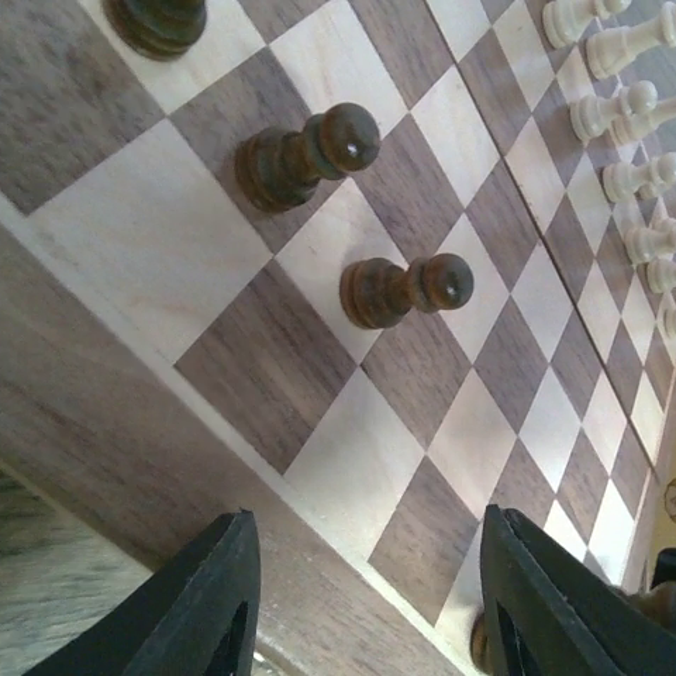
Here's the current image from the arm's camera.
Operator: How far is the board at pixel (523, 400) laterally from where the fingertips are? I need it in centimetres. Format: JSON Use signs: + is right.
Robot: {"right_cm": 4.7}
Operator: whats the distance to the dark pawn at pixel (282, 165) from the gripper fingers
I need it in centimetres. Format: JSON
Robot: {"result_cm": 6.8}
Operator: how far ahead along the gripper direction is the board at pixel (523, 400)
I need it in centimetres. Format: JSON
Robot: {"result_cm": 7.4}
